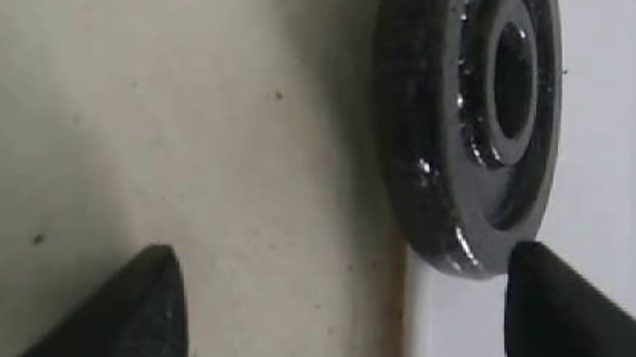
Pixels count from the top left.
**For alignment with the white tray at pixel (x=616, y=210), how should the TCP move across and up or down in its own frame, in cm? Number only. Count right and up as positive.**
10.6, -7.0

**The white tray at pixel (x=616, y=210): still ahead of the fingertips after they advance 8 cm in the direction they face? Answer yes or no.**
Yes.

